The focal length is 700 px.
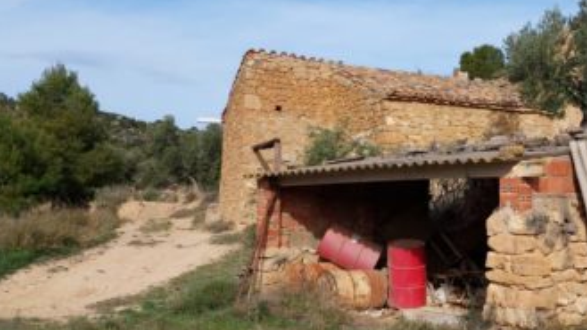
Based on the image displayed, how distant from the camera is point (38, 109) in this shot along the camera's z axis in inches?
1017

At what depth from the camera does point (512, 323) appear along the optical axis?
6971 millimetres

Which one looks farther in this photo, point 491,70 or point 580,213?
point 491,70

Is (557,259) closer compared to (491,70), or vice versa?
(557,259)

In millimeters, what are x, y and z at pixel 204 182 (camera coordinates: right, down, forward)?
(-4332, 853, 34850)

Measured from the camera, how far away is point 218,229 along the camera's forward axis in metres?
19.2

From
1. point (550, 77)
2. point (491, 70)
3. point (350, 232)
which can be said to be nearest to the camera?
point (350, 232)

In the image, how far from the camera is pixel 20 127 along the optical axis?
20238 millimetres

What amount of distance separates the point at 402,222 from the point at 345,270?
195 cm

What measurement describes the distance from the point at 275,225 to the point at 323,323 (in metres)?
2.53

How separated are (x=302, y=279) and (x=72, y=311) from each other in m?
3.59

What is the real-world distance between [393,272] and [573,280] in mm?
2867

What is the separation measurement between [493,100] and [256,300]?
10529mm

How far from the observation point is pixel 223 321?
887 centimetres

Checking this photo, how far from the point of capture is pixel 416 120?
1649 cm

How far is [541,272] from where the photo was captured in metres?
6.88

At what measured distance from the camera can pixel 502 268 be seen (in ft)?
23.6

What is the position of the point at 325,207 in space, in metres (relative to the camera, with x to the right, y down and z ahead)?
(0.52, 0.67, 11.02)

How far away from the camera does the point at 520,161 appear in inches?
280

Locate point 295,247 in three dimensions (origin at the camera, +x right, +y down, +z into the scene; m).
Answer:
(0.04, 1.23, 10.63)

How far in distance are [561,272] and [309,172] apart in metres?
3.75

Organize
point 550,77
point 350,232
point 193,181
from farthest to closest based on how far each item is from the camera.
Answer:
point 193,181 → point 550,77 → point 350,232

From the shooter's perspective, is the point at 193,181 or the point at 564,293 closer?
the point at 564,293
